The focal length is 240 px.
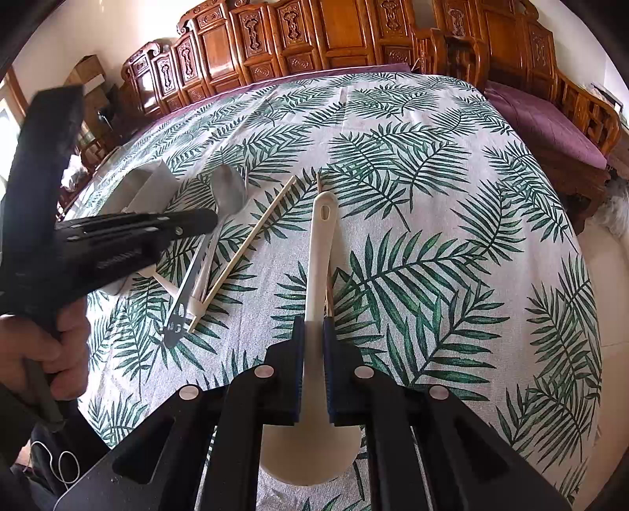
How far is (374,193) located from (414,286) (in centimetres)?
10.5

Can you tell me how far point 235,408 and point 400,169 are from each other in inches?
10.26

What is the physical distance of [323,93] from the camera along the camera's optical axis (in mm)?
408

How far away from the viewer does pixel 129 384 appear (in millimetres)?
170

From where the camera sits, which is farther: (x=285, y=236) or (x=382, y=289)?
(x=285, y=236)

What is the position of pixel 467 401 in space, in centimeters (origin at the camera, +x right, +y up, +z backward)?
(10.2, -9.0, -11.7)

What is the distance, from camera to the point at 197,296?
0.676 feet

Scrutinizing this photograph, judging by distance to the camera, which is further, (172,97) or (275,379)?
(172,97)

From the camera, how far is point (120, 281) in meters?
0.239

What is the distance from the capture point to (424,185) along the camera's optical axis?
220mm

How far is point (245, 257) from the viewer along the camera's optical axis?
0.218 m

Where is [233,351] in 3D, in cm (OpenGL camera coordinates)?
(-6.2, -6.7, -17.2)

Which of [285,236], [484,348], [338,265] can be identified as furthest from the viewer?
[285,236]

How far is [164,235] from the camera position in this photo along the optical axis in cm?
11.4

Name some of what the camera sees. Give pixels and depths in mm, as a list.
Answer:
- white spoon [320, 252]: 140 mm

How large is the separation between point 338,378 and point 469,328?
0.121 meters

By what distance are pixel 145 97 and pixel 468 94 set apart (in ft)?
6.577

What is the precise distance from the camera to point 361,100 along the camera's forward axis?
0.359 metres
